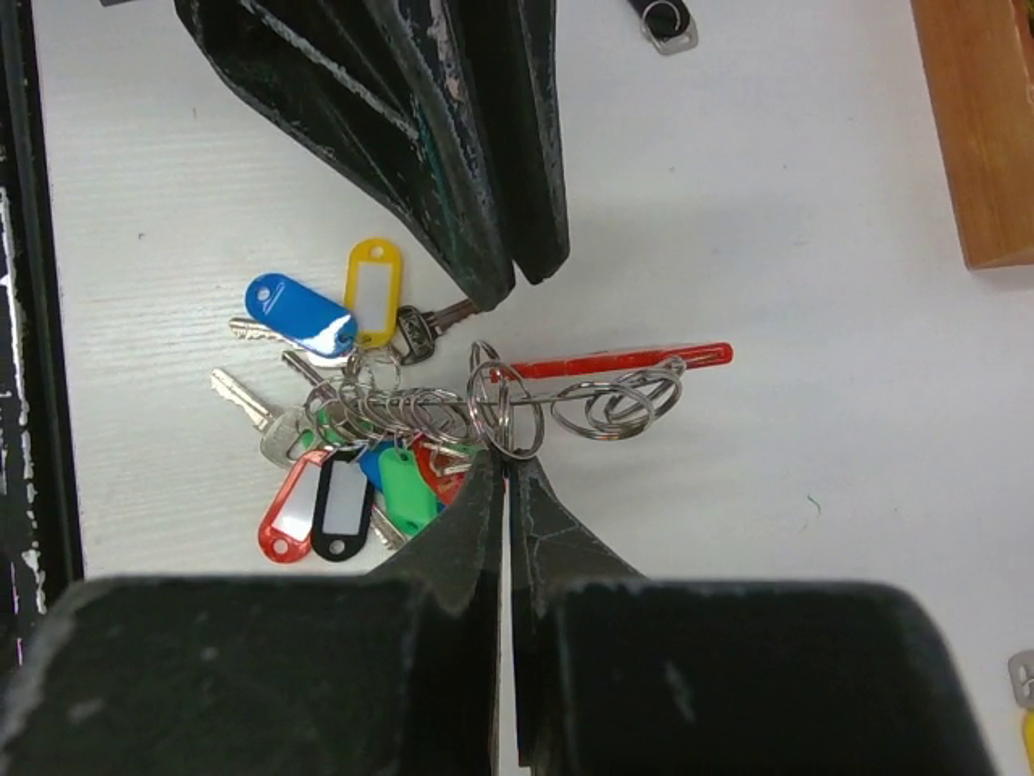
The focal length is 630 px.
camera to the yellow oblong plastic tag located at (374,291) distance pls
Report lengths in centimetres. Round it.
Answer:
27cm.
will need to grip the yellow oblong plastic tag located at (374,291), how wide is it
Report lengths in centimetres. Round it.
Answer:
2cm.
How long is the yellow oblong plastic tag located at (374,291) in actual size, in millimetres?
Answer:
46mm.
